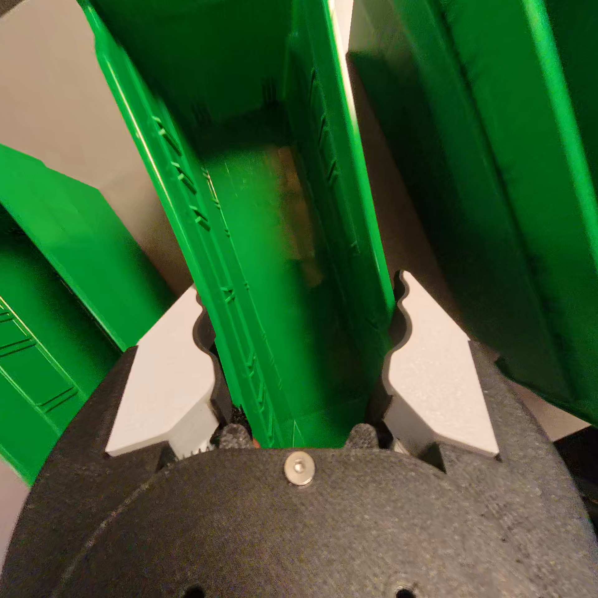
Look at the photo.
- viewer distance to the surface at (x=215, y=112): 17 centimeters
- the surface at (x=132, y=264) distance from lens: 19 centimeters
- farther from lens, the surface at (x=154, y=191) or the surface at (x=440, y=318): the surface at (x=154, y=191)
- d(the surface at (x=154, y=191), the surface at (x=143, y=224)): 3 centimeters
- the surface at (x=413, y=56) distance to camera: 13 centimeters
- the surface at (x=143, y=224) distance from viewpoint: 22 centimeters
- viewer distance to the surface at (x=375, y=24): 15 centimeters
